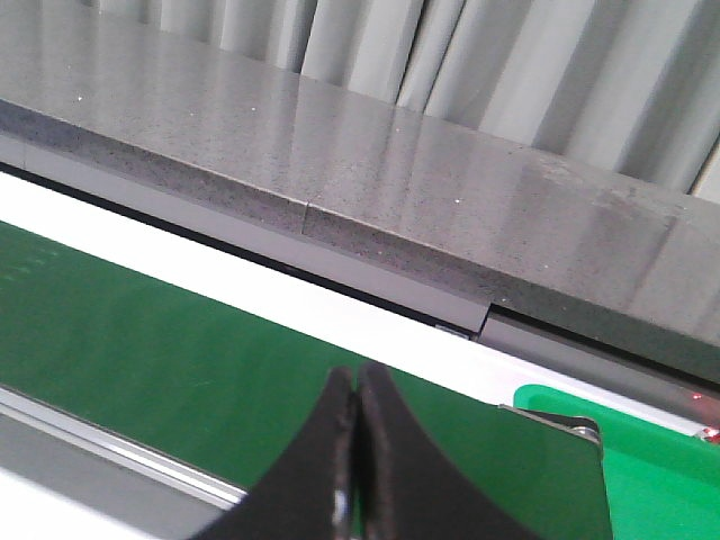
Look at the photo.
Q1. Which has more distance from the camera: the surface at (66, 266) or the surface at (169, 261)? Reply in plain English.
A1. The surface at (169, 261).

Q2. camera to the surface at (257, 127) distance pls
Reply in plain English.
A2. I'd say 78.4 centimetres.

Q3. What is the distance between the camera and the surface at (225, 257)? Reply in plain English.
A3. 63.9 centimetres, roughly.

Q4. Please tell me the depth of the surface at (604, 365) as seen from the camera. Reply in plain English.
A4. The surface at (604, 365) sits about 59.3 centimetres away.

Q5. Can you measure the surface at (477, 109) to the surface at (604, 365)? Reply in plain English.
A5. Estimated: 70.3 centimetres.

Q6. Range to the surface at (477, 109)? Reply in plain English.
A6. Approximately 115.6 centimetres.

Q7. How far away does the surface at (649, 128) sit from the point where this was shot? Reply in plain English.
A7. Its depth is about 105.1 centimetres.

